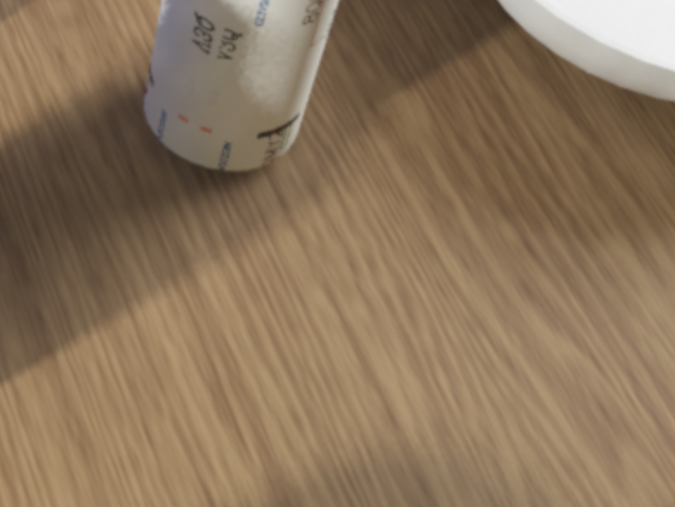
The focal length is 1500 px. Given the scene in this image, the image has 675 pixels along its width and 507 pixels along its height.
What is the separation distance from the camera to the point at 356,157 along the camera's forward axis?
0.511m

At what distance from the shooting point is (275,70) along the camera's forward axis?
453 mm

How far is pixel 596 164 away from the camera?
0.534 metres

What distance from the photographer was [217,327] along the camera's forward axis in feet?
1.496
